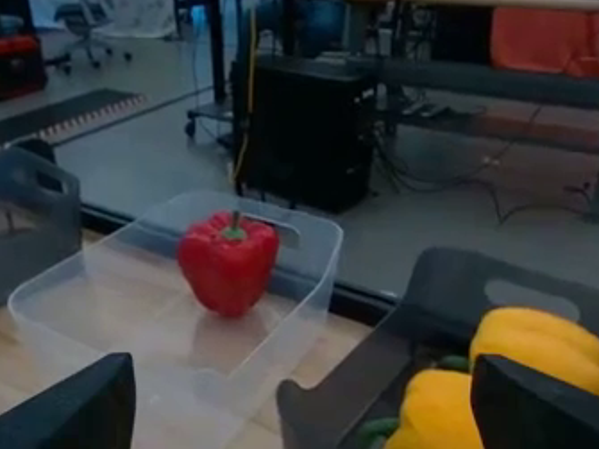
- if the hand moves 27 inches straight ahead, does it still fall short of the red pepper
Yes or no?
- No
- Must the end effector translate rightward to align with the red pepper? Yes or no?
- No
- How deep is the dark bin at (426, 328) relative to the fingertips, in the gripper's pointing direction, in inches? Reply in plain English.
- The dark bin at (426, 328) is 10.6 inches ahead.
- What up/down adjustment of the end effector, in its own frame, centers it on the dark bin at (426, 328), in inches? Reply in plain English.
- Move the gripper 4.6 inches down.
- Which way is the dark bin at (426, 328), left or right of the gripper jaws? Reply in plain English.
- Easy: right.
